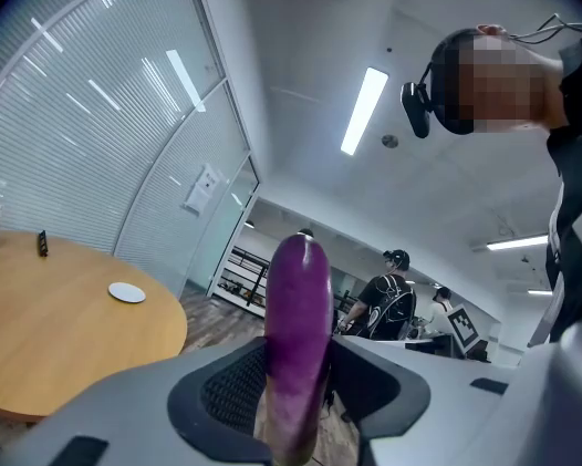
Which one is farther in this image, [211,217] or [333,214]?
[333,214]

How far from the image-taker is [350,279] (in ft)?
14.537

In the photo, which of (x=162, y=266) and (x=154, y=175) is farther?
(x=162, y=266)

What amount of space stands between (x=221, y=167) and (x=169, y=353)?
6.376 feet

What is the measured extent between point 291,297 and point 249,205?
125.02 inches

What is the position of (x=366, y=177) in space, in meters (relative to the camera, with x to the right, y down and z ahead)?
(1.307, -0.991, 2.754)

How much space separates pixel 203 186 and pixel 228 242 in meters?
1.443

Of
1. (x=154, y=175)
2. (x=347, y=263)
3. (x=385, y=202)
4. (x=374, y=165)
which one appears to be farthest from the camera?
(x=347, y=263)

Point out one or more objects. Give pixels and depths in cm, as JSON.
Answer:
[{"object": "eggplant", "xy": [297, 347], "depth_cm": 8.6}]

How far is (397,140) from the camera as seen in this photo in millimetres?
1595

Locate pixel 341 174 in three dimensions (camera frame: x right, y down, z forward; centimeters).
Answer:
(91.1, -109.1, 297.4)

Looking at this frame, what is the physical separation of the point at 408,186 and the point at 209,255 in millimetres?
3434

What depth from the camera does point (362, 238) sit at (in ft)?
10.167

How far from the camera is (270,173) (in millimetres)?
3314

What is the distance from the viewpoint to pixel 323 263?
4.16 inches

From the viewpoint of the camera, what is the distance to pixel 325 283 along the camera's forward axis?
101 millimetres

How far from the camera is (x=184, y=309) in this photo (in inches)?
74.27

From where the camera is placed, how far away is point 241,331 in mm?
2014
